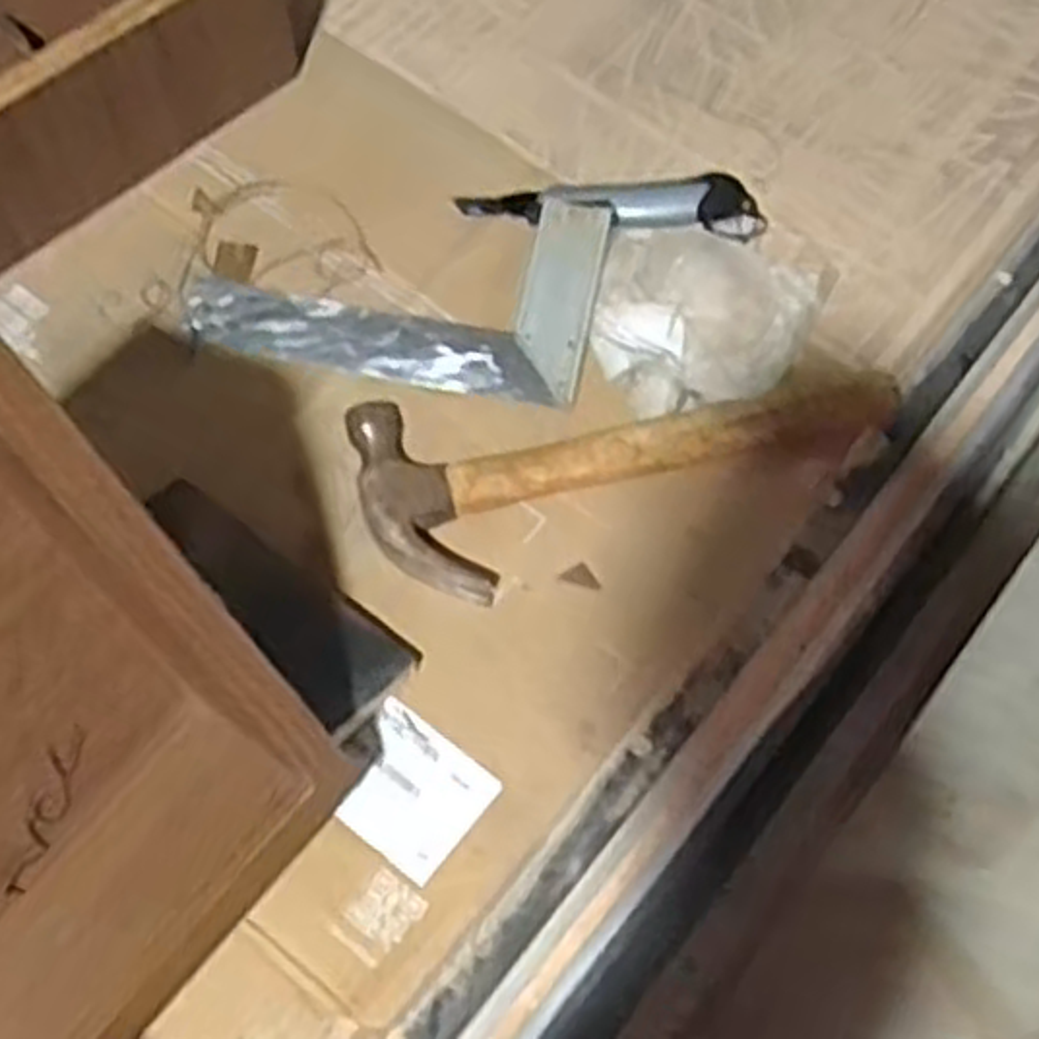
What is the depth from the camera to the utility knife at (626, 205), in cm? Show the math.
Edge pixels: (453, 199), (767, 224)
Physical span parallel to the image plane ≈ 20.4 cm
Apparent span = √((767 − 453)² + (224 − 199)²) = 315 px
Focal length ≈ 1270 px
Depth = focal length × physical span / apparent span = 1270 × 20.4 / 315 = 82.2 cm
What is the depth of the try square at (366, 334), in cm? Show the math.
Edge pixels: (187, 286), (588, 340)
Physical span parallel to the image plane ≈ 25.0 cm
Apparent span = √((588 − 187)² + (340 − 286)²) = 405 px
Depth = focal length × physical span / apparent span = 1270 × 25.0 / 405 = 78.4 cm
